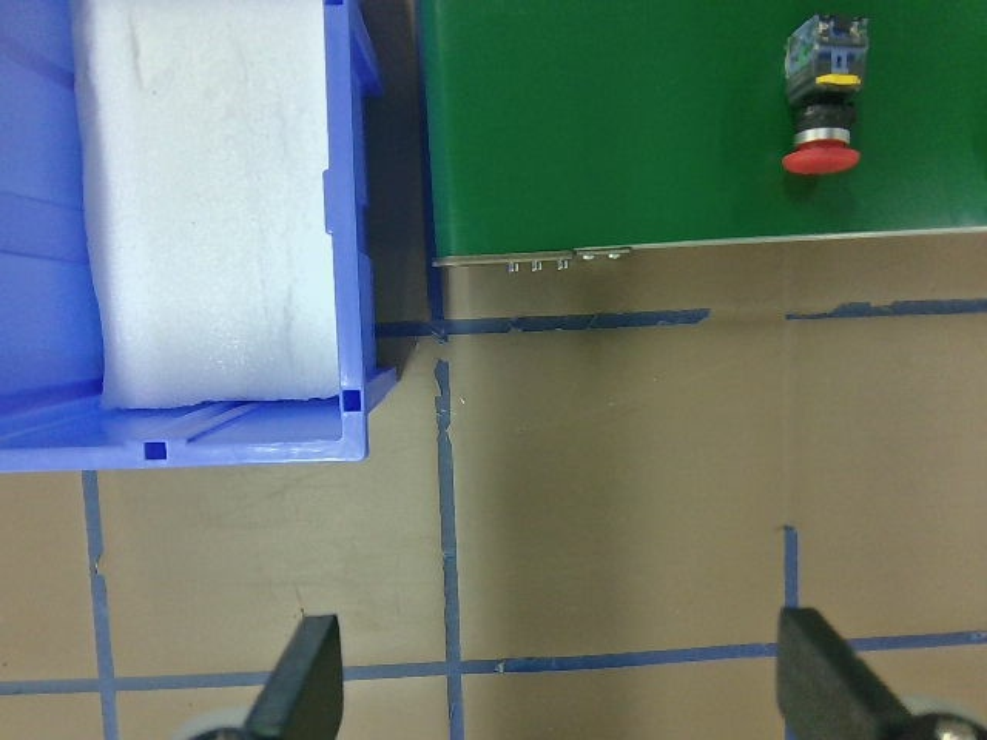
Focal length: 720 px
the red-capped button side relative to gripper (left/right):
right
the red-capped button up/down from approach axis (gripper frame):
147 mm up
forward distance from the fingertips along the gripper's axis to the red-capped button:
247 mm
